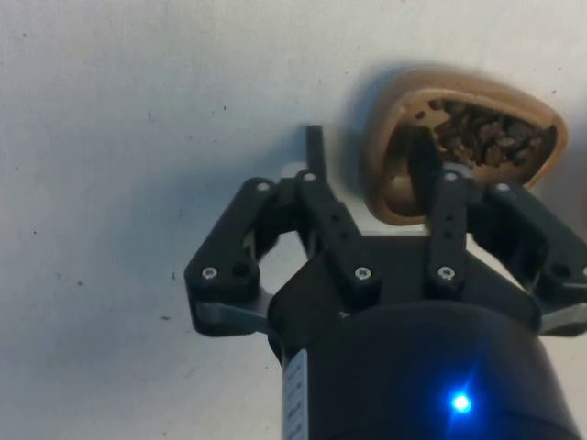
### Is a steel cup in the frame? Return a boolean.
False

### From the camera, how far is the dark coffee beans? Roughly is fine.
About 26 cm.

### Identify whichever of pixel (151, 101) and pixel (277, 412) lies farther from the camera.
Pixel (277, 412).

